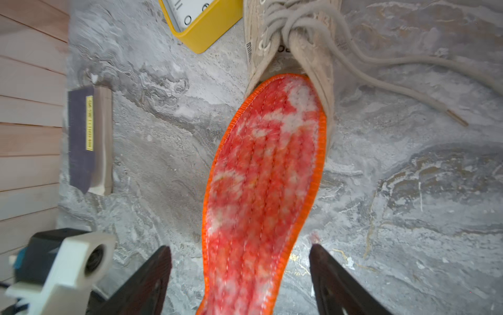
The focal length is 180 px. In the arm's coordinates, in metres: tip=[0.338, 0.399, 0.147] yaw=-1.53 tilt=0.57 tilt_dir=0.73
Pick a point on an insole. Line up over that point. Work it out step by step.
Insole: pixel (261, 191)
Spot straight below the gripper: (249, 245)
Gap right in the picture: about 0.004 m
Gap up in the picture: about 0.029 m
Picture right, in the arm's axes = (cos(yaw), sin(yaw)) = (cos(-1.53), sin(-1.53)) = (0.041, -0.999)
Picture up, in the arm's axes = (-sin(yaw), cos(yaw)) = (0.999, 0.041)
Move = gap right * picture right + gap up * picture up = 0.004 * (0.041, -0.999) + 0.029 * (0.999, 0.041) = (0.029, -0.003) m
Goal = tip + move = (0.338, 0.399) + (0.029, -0.003) = (0.367, 0.396) m
Distance to move = sqrt(0.029^2 + (-0.003)^2) = 0.029 m
Lined up before the move (within 0.02 m)? 0.029 >= 0.02, so no
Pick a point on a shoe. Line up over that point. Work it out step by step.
Shoe: pixel (272, 49)
Spot straight below the gripper: (249, 245)
Gap right in the picture: about 0.005 m
Gap up in the picture: about 0.123 m
Picture right, in the arm's axes = (cos(yaw), sin(yaw)) = (cos(-1.53), sin(-1.53)) = (0.041, -0.999)
Picture up, in the arm's axes = (-sin(yaw), cos(yaw)) = (0.999, 0.041)
Move = gap right * picture right + gap up * picture up = 0.005 * (0.041, -0.999) + 0.123 * (0.999, 0.041) = (0.123, 0.000) m
Goal = tip + move = (0.338, 0.399) + (0.123, 0.000) = (0.461, 0.399) m
Distance to move = sqrt(0.123^2 + 0.000^2) = 0.123 m
Lined up before the move (within 0.02 m)? 0.123 >= 0.02, so no
